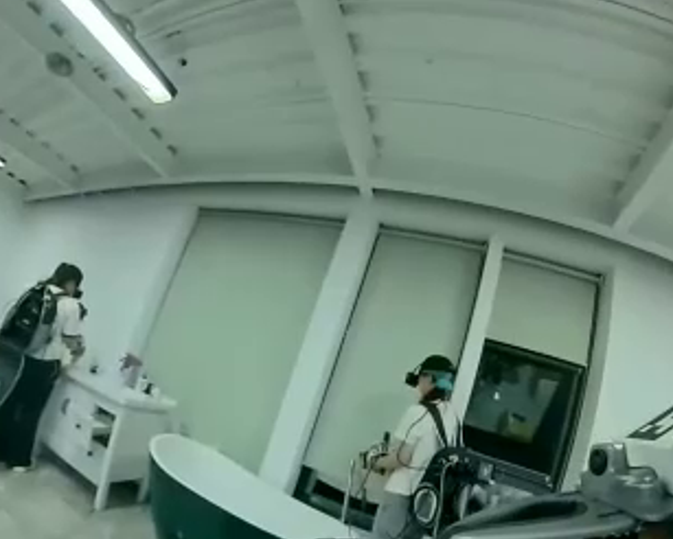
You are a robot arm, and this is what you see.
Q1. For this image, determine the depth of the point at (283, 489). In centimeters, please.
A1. Roughly 173.8 centimeters from the viewpoint.

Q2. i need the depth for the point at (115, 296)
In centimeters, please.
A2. About 289.7 centimeters.

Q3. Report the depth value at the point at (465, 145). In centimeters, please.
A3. Approximately 212.7 centimeters.

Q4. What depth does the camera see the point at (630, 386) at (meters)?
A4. Around 1.526 meters.

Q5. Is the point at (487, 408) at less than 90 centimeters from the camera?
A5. No

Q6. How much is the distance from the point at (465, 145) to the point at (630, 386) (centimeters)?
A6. Just about 178.2 centimeters.

